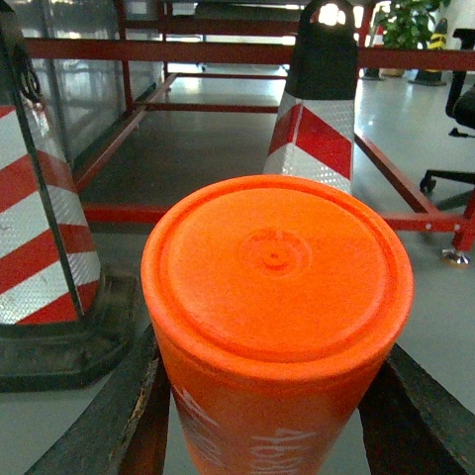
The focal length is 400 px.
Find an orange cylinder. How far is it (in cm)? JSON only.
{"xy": [276, 281], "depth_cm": 6.5}
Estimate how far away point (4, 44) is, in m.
0.588
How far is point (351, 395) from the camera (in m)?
0.067
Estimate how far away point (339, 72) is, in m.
0.665
